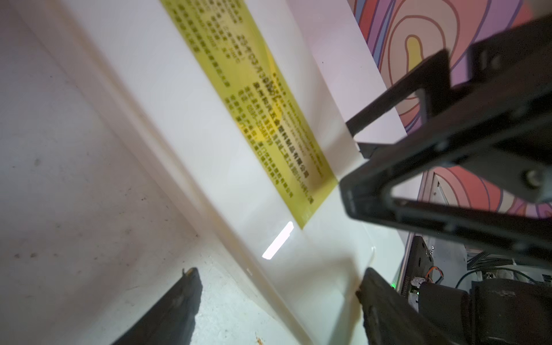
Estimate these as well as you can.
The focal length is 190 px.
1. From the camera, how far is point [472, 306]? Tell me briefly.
I'd say 23.9 centimeters.
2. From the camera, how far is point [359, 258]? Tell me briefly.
I'd say 9.9 centimeters.
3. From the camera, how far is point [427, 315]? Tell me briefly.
I'd say 26.3 centimeters.
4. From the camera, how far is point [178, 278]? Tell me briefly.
I'd say 12.4 centimeters.
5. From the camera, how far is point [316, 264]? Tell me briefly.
I'd say 8.4 centimeters.
